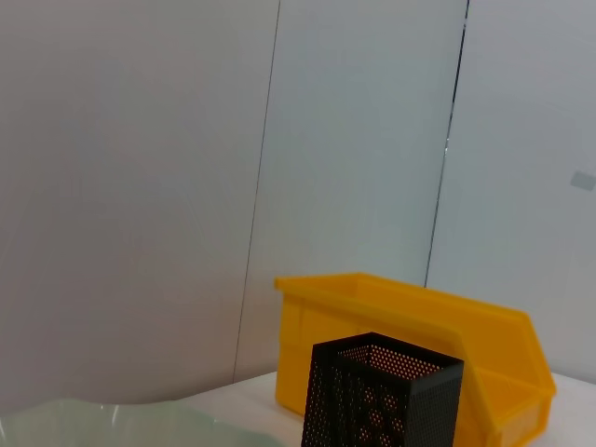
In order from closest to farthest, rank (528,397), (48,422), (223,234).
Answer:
(48,422), (528,397), (223,234)

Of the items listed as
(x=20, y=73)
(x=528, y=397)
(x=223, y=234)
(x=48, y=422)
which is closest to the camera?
(x=48, y=422)

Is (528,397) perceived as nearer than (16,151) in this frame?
No

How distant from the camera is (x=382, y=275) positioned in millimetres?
774

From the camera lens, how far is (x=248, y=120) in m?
0.54

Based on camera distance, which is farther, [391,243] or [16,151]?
[391,243]

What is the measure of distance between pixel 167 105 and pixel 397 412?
0.989ft

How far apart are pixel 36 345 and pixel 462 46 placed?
707 millimetres

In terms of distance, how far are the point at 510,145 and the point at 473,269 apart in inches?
7.22

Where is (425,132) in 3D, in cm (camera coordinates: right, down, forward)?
(18.9, -13.2, 80.6)

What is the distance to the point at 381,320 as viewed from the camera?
43.8cm

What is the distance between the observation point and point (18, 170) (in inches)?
15.23

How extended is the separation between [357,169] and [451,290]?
0.908ft

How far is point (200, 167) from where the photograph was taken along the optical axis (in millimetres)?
506

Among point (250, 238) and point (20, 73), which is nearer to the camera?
point (20, 73)

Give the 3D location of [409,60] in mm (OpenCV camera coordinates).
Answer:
(153, -216, 745)

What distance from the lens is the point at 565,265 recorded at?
757 millimetres

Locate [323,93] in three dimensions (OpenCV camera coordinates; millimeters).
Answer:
(35, -145, 621)

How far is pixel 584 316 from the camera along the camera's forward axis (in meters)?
0.74

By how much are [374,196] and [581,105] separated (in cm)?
29.8

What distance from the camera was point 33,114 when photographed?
38.9cm

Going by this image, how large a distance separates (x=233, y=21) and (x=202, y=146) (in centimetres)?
11.5

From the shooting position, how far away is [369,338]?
399mm
